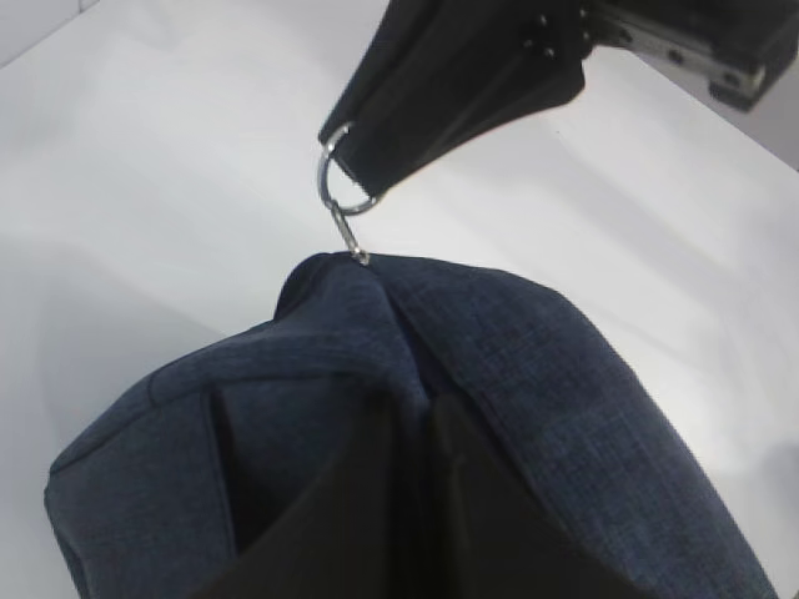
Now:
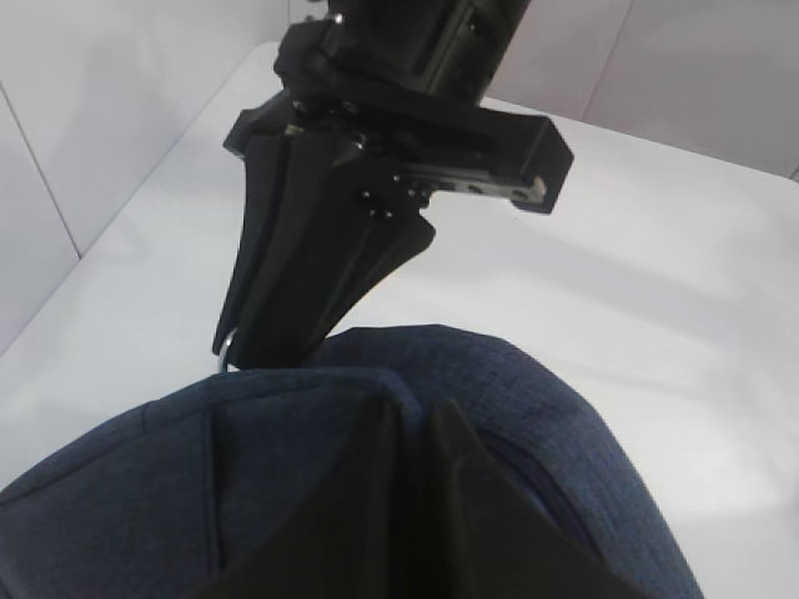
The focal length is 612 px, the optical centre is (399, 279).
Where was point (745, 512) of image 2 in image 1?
[706, 450]
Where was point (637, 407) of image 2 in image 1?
[634, 328]
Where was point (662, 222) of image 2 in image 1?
[694, 165]
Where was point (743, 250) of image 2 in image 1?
[758, 216]
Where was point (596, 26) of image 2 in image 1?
out of view
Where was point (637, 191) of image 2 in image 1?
[678, 127]
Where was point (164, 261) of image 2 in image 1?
[179, 17]
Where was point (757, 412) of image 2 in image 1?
[735, 366]
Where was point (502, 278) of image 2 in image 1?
[535, 165]
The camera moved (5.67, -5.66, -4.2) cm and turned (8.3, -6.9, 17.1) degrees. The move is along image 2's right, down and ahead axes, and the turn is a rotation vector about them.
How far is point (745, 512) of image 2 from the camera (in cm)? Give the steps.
In image 1: (706, 450)
Lens distortion: small
With the camera's turn undone = (706, 450) rotated by (-8.3, 6.9, -17.1) degrees = (877, 442)
Disparity in x = 877 - 745 = 132 px
Pixels from centre = 877 - 399 = 478 px
Depth = (focal length × move right - pixels from centre × move ahead) / disparity = (612 × 5.67 - 478 × (-4.2)) / 132 = (3470.04 - (-2007.6)) / 132 = 5477.64 / 132 = 41.5 cm
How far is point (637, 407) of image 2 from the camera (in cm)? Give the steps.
In image 1: (634, 328)
Lens distortion: small
With the camera's turn undone = (634, 328) rotated by (-8.3, 6.9, -17.1) degrees = (744, 334)
Disparity in x = 744 - 637 = 107 px
Pixels from centre = 744 - 399 = 345 px
Depth = (focal length × move right - pixels from centre × move ahead) / disparity = (612 × 5.67 - 345 × (-4.2)) / 107 = (3470.04 - (-1449)) / 107 = 4919.04 / 107 = 46.0 cm
